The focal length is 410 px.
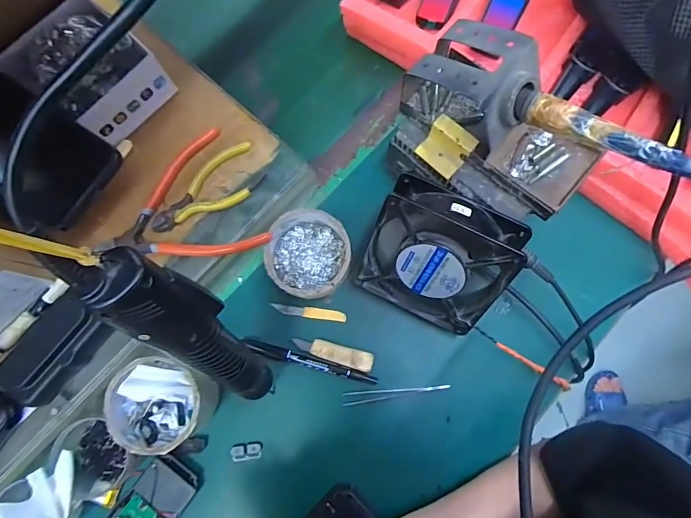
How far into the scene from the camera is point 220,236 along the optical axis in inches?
15.30

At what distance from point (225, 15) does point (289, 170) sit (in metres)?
0.256

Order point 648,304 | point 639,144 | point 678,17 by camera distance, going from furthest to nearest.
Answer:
point 648,304, point 678,17, point 639,144

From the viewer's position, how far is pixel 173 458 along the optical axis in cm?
40.0

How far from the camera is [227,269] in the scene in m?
0.432

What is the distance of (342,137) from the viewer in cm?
46.9

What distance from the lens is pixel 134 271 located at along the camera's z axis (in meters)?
0.215

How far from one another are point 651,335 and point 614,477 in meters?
1.090

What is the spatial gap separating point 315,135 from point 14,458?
41.3 centimetres

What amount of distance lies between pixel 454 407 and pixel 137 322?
305 mm

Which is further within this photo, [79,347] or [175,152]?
[175,152]

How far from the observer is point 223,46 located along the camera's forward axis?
1.605ft

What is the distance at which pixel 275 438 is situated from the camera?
410 millimetres

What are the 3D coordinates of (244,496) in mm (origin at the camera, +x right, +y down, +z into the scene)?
(-98, 230, 403)

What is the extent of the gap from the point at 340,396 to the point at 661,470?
0.834ft

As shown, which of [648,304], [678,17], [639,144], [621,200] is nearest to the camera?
[639,144]

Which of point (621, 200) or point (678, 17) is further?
point (621, 200)

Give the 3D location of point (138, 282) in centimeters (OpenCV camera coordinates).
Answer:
(-10.5, 1.2, 21.2)

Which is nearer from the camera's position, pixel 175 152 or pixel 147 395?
pixel 147 395

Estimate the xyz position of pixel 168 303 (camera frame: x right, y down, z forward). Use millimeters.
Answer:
(-99, 25, 234)

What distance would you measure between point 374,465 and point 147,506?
21.3 cm

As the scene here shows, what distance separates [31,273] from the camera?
346mm

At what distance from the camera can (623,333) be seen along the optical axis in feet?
3.823
